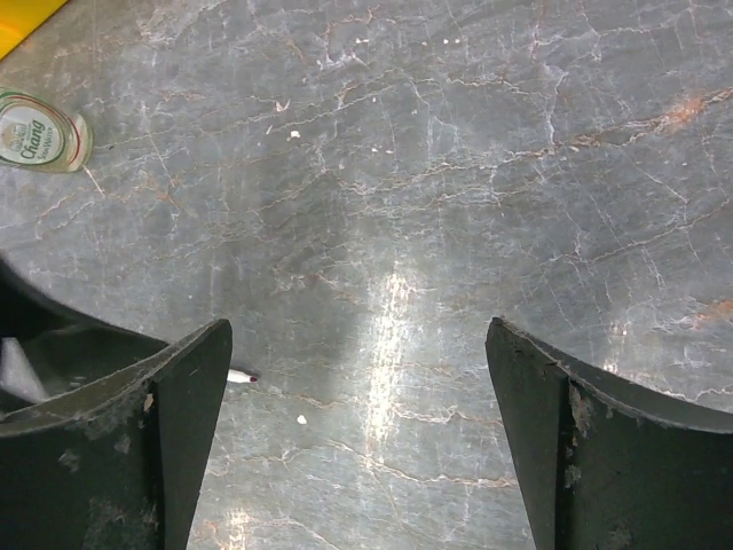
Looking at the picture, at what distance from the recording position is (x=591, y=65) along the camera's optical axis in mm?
238

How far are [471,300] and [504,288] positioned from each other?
0.021 metres

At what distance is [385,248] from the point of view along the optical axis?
29.0 cm

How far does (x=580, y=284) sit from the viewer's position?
0.795 feet

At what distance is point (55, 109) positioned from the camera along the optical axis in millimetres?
380

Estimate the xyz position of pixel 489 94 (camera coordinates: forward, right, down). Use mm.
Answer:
(261, 73, -106)

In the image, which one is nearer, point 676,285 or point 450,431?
point 676,285

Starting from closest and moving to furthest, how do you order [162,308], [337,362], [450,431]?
[450,431] < [337,362] < [162,308]

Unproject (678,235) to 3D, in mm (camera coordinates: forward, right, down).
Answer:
(223, 158, -20)

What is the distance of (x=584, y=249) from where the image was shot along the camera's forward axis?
0.241m

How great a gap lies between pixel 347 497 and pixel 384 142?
0.240 metres

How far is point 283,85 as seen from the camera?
322mm

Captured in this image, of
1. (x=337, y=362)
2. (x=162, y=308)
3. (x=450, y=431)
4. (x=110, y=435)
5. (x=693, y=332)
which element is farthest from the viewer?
(x=162, y=308)

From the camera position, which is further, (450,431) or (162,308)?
(162,308)

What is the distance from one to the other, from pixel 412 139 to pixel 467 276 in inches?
3.66

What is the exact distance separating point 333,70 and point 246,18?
3.63 inches

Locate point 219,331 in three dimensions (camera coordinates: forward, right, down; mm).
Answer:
(138, -45, 17)

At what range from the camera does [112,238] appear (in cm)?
40.3

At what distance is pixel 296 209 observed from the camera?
1.046ft

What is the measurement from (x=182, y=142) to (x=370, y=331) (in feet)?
0.729

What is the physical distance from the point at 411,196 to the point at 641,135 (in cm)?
12.8

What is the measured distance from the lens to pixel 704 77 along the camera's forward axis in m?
0.218

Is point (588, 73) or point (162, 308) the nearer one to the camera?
point (588, 73)
